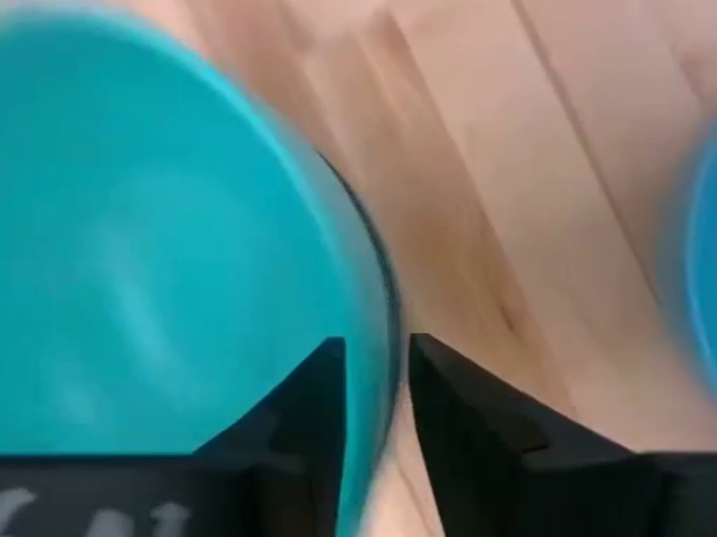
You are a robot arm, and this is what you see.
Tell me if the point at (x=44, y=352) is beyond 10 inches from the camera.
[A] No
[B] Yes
[A] No
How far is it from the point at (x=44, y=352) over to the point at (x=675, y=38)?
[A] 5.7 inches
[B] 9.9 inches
[B] 9.9 inches
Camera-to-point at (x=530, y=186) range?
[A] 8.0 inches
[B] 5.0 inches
[A] 8.0 inches
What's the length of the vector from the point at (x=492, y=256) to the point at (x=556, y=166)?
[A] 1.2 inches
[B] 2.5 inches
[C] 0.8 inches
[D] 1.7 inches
[D] 1.7 inches
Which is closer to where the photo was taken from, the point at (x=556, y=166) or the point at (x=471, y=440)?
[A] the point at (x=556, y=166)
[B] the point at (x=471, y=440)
[B] the point at (x=471, y=440)
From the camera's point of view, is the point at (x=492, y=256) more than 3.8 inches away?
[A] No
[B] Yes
[B] Yes
